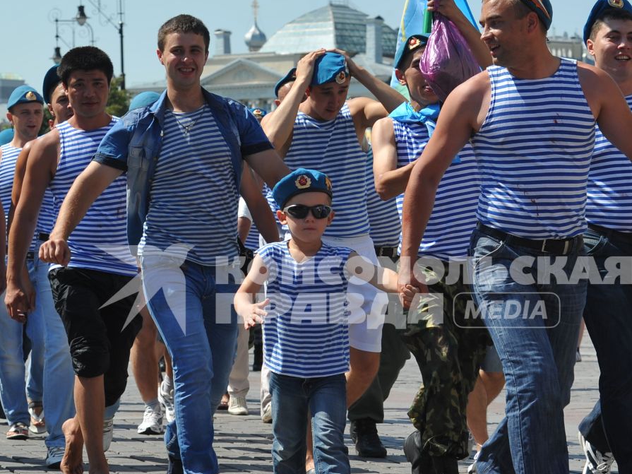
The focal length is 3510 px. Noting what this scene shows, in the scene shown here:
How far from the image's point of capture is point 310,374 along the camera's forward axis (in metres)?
12.7

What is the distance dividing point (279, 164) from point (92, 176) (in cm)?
74

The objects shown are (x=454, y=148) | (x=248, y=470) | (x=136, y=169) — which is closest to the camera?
(x=454, y=148)

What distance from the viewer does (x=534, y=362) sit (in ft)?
37.5

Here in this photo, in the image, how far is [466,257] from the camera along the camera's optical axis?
44.5 feet

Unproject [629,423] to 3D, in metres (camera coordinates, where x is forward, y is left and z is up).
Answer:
(13.18, -1.18, -0.70)

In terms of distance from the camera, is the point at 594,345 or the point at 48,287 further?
the point at 48,287

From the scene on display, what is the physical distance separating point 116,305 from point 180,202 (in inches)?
49.3

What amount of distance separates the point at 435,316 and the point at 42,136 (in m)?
3.40

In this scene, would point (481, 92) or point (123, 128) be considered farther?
point (123, 128)

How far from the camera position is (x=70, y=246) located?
49.1ft

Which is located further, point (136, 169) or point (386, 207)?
point (386, 207)

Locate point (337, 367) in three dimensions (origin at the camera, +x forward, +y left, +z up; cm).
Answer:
(1274, -8, -47)

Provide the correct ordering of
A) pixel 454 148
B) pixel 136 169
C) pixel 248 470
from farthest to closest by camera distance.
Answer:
pixel 248 470
pixel 136 169
pixel 454 148

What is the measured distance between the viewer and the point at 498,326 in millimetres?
11491

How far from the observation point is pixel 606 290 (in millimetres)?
12779

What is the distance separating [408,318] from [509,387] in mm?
2334

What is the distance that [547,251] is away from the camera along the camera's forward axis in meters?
11.5

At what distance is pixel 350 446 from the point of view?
60.9 feet

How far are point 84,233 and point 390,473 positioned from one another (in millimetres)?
2232

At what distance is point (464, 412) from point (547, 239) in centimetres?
223

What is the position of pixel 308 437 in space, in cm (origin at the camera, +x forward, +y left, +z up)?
(1612, 3, -92)

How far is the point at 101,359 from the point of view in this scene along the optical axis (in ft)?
47.8
